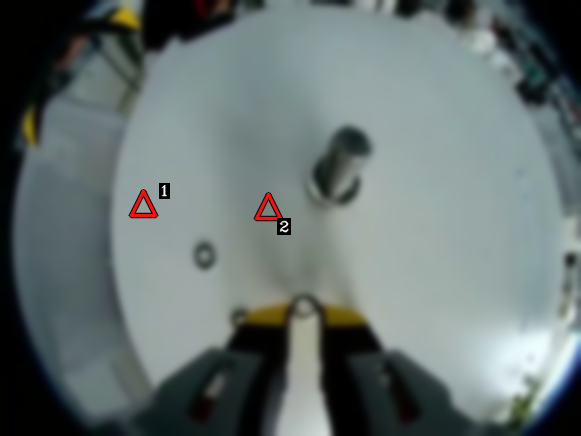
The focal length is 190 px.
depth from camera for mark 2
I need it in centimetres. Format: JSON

{"value_cm": 13.9}

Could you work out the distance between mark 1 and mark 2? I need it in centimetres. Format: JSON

{"value_cm": 12.6}

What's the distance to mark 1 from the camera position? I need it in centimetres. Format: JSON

{"value_cm": 14.2}

